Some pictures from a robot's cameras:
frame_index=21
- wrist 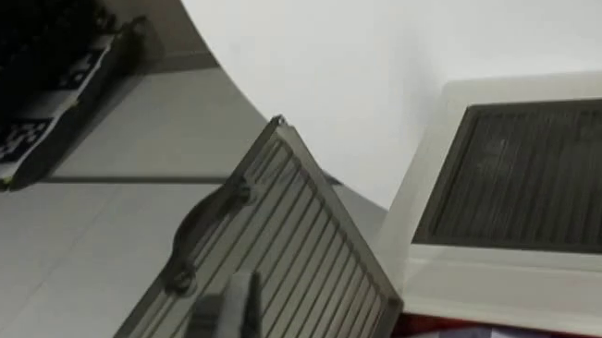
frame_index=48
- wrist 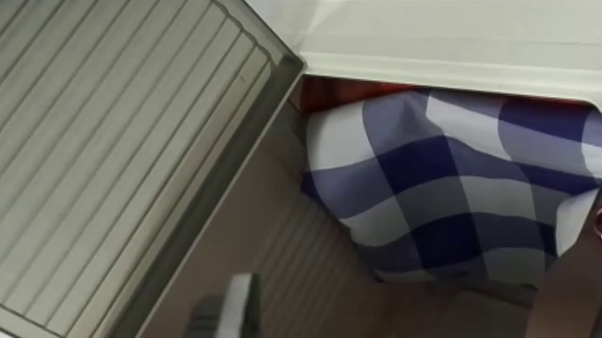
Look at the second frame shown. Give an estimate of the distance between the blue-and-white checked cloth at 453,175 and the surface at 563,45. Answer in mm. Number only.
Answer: 143
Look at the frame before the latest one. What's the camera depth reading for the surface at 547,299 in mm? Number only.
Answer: 481
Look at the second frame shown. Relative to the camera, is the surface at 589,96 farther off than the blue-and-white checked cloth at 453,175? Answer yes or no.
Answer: no
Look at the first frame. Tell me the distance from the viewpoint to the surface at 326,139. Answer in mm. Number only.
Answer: 895
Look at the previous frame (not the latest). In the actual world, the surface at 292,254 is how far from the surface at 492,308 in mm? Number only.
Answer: 159
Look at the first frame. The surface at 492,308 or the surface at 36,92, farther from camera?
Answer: surface at 36,92
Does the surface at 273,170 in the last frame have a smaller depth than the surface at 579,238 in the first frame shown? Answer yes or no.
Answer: yes
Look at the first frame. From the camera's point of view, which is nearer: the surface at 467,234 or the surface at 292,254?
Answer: surface at 292,254
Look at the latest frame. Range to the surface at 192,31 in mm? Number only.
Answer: 363
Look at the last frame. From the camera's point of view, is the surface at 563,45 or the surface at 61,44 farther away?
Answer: surface at 61,44
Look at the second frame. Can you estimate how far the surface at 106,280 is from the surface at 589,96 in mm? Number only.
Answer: 236
